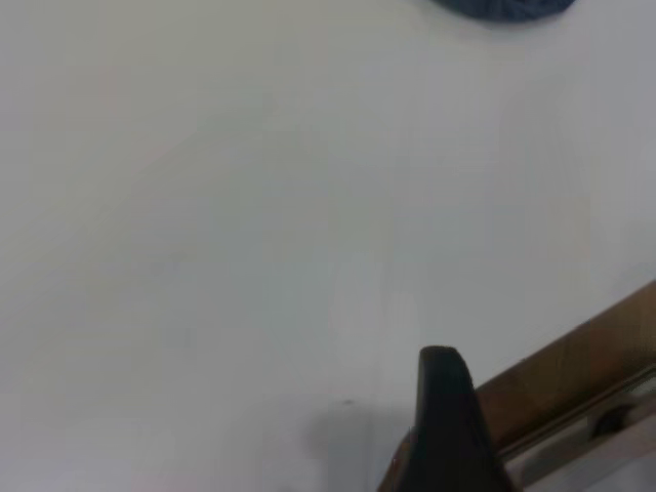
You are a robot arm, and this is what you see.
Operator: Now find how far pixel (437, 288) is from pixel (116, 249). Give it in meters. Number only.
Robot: 0.232
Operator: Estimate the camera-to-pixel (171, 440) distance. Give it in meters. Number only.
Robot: 0.428
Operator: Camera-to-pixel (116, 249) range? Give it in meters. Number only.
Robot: 0.457
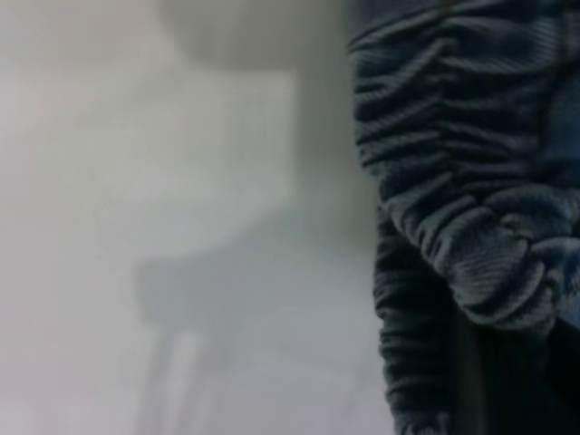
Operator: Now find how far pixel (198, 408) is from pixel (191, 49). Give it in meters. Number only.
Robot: 0.114
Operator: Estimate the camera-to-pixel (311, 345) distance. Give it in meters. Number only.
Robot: 0.177
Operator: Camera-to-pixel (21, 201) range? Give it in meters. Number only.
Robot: 0.158
